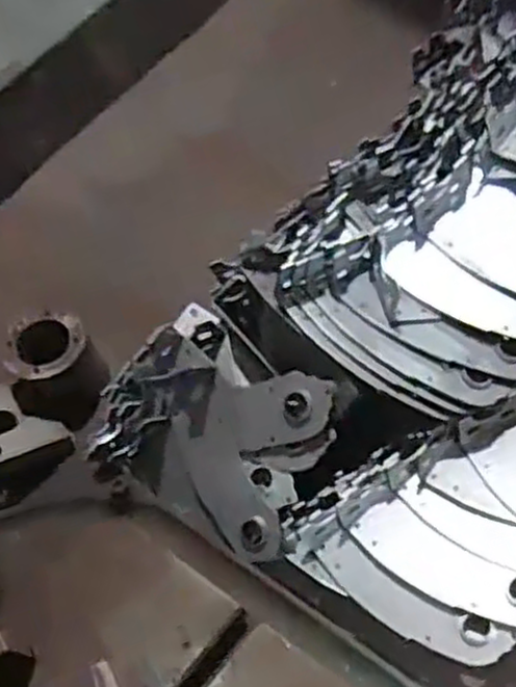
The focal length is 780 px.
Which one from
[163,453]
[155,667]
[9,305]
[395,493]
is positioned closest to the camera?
[155,667]

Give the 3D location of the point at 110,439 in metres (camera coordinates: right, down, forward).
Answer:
(-0.127, 0.089, 0.720)

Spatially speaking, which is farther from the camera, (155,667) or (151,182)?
(151,182)

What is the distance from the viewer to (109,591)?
610 millimetres

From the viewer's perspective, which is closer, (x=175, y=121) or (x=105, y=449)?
(x=105, y=449)

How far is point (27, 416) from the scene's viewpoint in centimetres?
76.8

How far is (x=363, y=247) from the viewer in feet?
2.139

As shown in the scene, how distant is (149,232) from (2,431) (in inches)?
11.05

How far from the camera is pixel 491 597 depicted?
553 mm

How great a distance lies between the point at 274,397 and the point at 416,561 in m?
0.177

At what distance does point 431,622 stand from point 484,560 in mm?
63

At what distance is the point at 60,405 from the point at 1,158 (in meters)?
0.673

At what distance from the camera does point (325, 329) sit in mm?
639

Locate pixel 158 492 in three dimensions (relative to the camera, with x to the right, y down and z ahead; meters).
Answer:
(-0.086, 0.134, 0.700)

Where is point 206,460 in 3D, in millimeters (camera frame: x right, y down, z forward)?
(-43, 103, 680)

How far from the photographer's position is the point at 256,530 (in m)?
0.645

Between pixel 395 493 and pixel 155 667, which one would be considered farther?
pixel 395 493

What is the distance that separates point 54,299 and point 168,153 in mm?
196

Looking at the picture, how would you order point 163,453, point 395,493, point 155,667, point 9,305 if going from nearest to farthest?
point 155,667
point 395,493
point 163,453
point 9,305

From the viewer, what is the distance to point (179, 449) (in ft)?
2.272

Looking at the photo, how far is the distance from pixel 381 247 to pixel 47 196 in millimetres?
392

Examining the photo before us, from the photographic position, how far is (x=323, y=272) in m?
0.641

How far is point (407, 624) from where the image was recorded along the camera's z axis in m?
0.569
